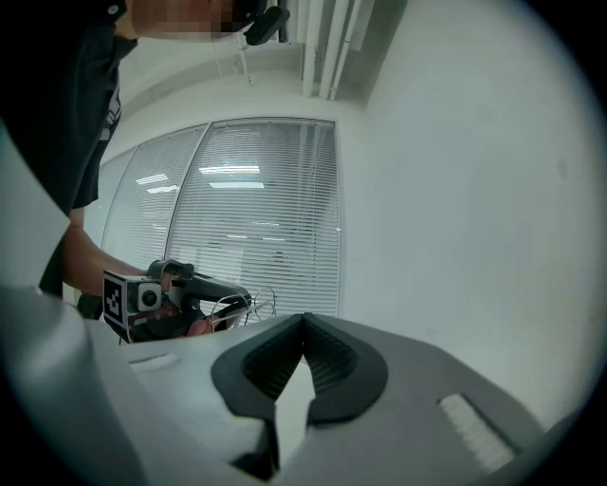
what is the distance from camera to the spot at pixel (233, 195) minus the distance to the spot at pixel (423, 275)
[A] 59.0 centimeters
[B] 10.6 centimeters
[C] 18.8 centimeters
[D] 33.4 centimeters
D
From where the camera sits, does the spot at pixel (419, 275) lie nearer than the spot at pixel (193, 178)?
[A] Yes
[B] No
A
How far apart, point to point, are the spot at pixel (193, 178) and the spot at pixel (352, 238)?
[A] 50.9 centimeters
[B] 111.7 centimeters
B
what depth is the spot at pixel (299, 114) at
[A] 93.3 centimeters
[B] 51.1 centimeters
[C] 170.3 centimeters
A
Tell me the distance from the viewpoint to the spot at pixel (352, 238).
[A] 71.9 centimeters
[B] 40.5 centimeters
A
Let me know the depth of the spot at pixel (322, 289).
[A] 177.6 centimeters
[B] 70.8 centimeters
[C] 112.1 centimeters
[D] 281.3 centimeters
B
